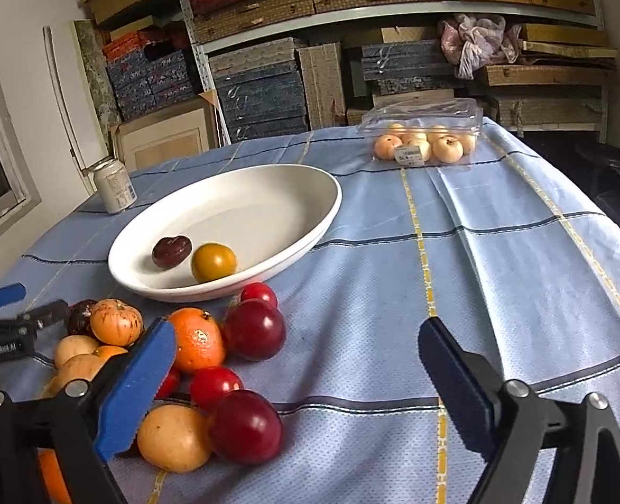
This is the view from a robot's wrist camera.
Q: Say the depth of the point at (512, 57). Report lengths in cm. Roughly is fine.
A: 90
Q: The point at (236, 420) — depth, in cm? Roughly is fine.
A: 14
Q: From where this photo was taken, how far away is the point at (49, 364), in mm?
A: 223
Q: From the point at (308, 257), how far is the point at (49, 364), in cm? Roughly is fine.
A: 28
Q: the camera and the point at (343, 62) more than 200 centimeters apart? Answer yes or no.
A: no
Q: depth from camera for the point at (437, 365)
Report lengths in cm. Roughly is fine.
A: 9
